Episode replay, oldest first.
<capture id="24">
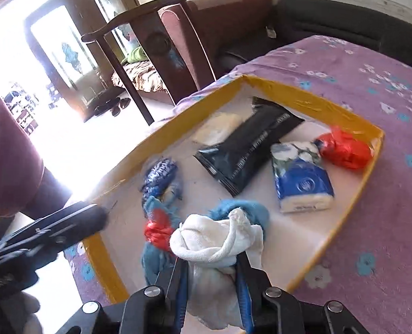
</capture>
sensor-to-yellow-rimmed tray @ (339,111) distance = 21.4cm
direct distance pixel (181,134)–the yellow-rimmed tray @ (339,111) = 21.8cm
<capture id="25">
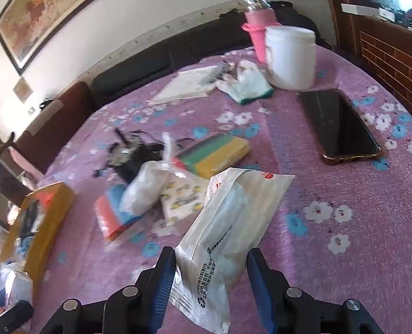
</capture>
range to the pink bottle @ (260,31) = 39.2cm
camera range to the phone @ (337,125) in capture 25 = 22.0cm
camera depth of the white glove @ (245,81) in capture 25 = 33.8cm
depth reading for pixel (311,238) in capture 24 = 16.3cm
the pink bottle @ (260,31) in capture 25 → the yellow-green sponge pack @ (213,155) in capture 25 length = 37.8cm
